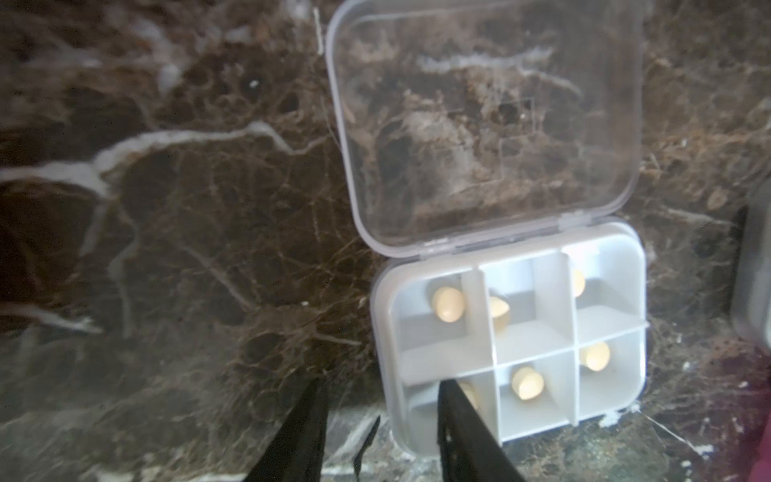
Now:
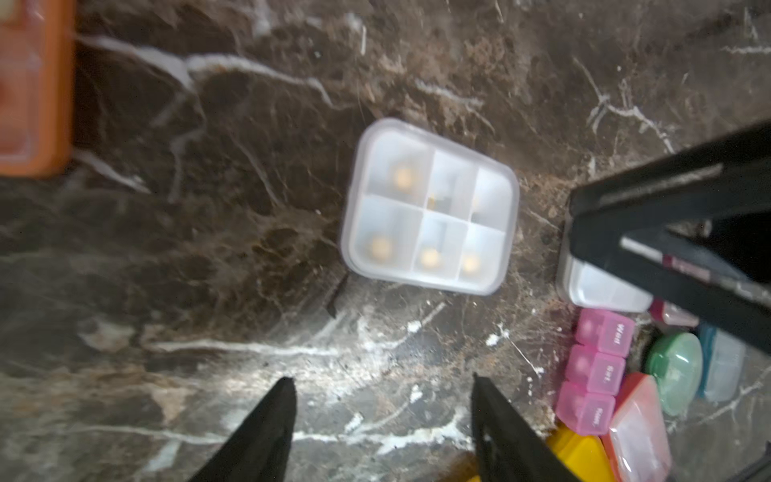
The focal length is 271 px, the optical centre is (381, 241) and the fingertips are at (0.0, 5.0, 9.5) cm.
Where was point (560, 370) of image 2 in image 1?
[748, 444]
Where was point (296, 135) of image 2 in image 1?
[252, 210]
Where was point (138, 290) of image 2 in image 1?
[124, 436]
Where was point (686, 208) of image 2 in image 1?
out of view
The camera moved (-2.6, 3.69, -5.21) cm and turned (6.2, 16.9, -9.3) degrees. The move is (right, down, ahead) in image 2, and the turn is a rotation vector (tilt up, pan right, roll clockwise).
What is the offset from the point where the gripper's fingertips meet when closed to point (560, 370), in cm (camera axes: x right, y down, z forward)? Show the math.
Match in image 1: (748, 444)
Lens distortion: small
Without the rotation = (748, 444) rotated by (-6.2, -16.9, 9.3) degrees = (573, 473)
Disparity in y = 473 - 370 = 103 px
Pixels from centre = 473 - 241 = 232 px
Depth = (focal length * move down - pixels from centre * move ahead) / disparity = (271 * 3.69 - 232 * (-5.21)) / 103 = (999.99 - (-1208.72)) / 103 = 2208.71 / 103 = 21.4 cm
Right of the camera ~ 14.1 cm
Down from the camera ~ 9.6 cm
From the fingertips = (right, down, depth) - fingertips = (14.1, 9.6, 21.4) - (0.0, 5.0, 9.5) = (14.1, 4.6, 11.9) cm
Between the fingers? no
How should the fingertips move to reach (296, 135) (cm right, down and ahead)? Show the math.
Match in image 1: (252, 210)
Lens distortion: small
Without the rotation = (252, 210) rotated by (-6.2, -16.9, 9.3) degrees = (143, 204)
Disparity in x = 143 - 296 = -153 px
Pixels from centre = 143 - 381 = -238 px
Depth = (focal length * move right - pixels from centre * move ahead) / disparity = (271 * (-2.6) - (-238) * (-5.21)) / (-153) = (-704.6 - 1239.98) / (-153) = -1944.58 / (-153) = 12.7 cm
Right of the camera ~ -4.0 cm
Down from the camera ~ -4.6 cm
From the fingertips = (right, down, depth) - fingertips = (-4.0, -4.6, 12.7) - (0.0, 5.0, 9.5) = (-4.0, -9.6, 3.2) cm
Between the fingers? no
